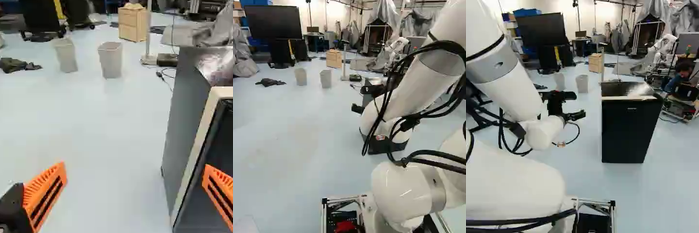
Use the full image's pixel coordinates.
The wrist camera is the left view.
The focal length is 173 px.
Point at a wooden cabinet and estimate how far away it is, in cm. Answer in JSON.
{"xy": [133, 24], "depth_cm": 323.5}
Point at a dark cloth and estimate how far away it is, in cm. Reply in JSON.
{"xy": [14, 65], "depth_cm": 236.7}
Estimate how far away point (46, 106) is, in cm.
170.6
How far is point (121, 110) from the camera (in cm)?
166.0
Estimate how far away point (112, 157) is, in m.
1.22
